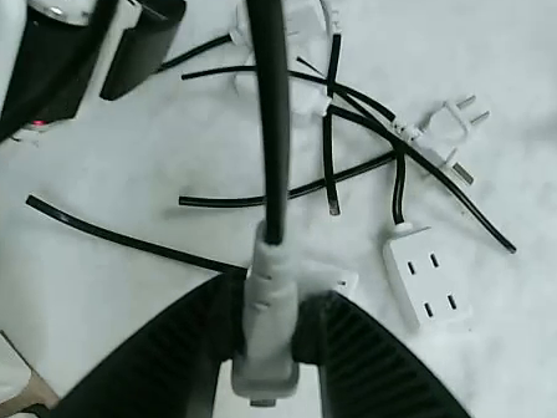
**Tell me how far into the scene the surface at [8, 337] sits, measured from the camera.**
roughly 0.303m

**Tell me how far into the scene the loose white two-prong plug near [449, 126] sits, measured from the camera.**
roughly 0.328m

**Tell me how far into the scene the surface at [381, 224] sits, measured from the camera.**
roughly 0.309m

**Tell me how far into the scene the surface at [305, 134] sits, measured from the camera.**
roughly 0.339m

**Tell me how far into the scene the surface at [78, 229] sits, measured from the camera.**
roughly 0.323m

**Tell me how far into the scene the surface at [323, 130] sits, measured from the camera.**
roughly 0.334m

